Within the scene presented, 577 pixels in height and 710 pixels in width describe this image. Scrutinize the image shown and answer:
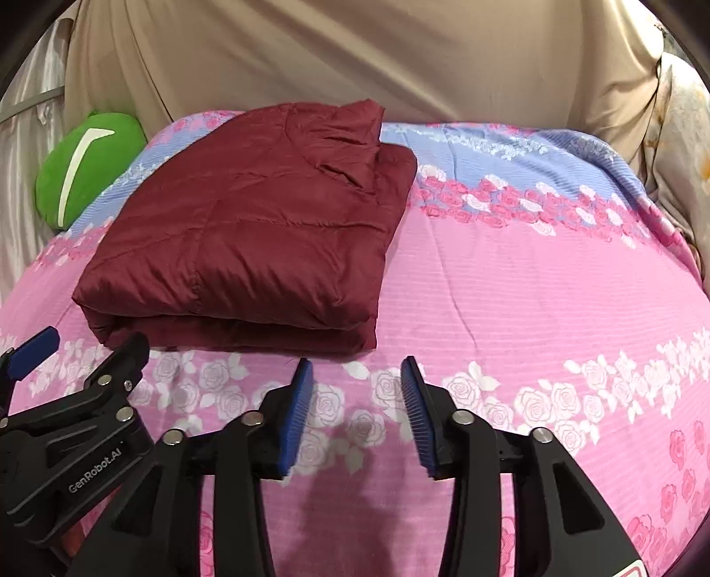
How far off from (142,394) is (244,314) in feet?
0.36

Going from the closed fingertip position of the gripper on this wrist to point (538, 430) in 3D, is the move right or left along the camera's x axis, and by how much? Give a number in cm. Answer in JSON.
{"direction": "right", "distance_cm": 5.7}

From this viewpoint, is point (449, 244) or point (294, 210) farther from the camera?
point (449, 244)

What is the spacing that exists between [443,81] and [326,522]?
662 millimetres

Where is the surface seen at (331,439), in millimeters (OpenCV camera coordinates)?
(-12, 71, 126)

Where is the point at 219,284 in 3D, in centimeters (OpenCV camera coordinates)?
(-6.3, -0.7, 11.6)

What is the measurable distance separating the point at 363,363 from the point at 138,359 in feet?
0.42

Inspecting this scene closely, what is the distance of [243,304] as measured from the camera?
0.391 ft

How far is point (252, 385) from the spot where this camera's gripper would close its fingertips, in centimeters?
6.6

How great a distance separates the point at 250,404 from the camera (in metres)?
0.14

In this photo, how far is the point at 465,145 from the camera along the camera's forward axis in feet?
1.34

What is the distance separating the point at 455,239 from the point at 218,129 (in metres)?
0.28

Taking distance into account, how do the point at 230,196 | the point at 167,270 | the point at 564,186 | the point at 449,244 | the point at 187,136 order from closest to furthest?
1. the point at 167,270
2. the point at 230,196
3. the point at 449,244
4. the point at 564,186
5. the point at 187,136

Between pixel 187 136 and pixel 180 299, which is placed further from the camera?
pixel 187 136

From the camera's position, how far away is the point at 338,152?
207 millimetres

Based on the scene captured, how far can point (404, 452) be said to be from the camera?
12.0 cm

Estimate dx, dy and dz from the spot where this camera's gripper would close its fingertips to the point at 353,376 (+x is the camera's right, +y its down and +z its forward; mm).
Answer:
(-3, 8, 24)

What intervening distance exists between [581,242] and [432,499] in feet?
1.08

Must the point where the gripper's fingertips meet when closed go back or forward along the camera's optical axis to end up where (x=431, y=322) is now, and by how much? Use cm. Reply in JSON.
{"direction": "forward", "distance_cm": 5.1}

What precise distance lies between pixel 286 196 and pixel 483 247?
19.0 cm

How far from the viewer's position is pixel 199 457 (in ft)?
0.21

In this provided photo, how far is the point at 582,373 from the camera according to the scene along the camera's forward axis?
0.14 meters

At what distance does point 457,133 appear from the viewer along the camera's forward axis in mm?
452

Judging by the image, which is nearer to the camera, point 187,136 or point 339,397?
point 339,397

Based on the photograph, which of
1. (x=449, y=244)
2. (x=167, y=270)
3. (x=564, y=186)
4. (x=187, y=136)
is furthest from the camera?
(x=187, y=136)

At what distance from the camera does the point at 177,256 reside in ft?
0.39

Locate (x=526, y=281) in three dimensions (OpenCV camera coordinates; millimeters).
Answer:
(149, -16, 207)
